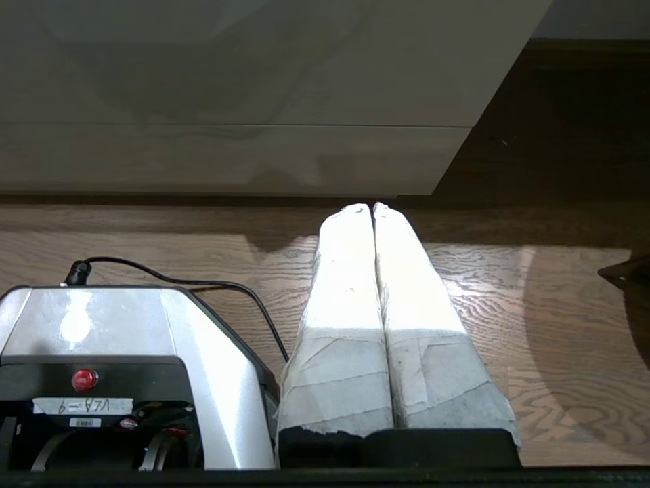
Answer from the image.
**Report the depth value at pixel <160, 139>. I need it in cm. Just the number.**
60.3

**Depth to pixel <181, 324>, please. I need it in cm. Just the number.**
54.4

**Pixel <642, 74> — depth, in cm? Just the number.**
85.6

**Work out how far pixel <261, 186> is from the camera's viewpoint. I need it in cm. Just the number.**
73.1

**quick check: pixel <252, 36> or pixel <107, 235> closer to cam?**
pixel <252, 36>

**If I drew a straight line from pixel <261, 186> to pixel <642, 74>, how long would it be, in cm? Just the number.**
79.5

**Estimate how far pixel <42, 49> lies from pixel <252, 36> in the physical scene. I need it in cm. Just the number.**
21.0

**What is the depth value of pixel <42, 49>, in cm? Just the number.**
43.2

